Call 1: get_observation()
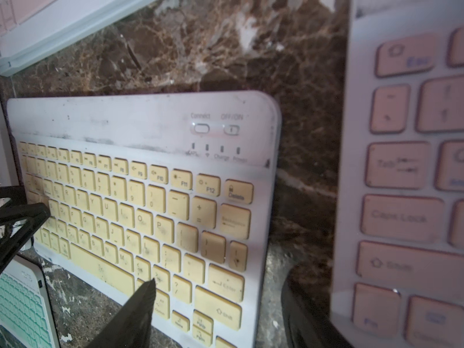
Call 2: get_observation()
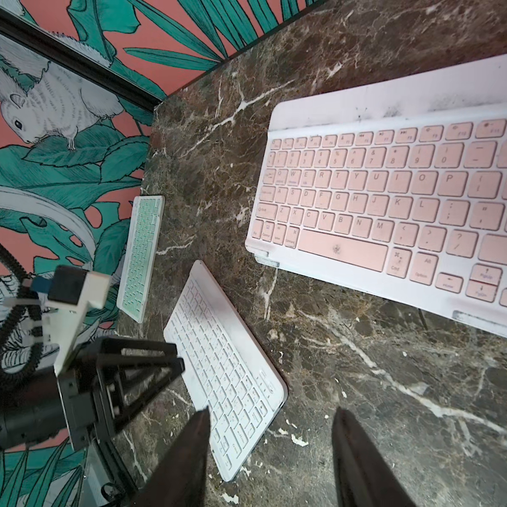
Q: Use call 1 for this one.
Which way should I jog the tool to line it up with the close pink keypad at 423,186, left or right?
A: Right
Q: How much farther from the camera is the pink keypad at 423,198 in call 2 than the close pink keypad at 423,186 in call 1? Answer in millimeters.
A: 120 millimeters
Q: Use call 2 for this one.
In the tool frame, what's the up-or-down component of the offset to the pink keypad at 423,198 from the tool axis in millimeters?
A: Up by 39 millimeters
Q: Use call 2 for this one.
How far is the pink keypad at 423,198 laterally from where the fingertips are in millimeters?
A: Right by 100 millimeters
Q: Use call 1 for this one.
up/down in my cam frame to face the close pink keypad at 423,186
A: Up
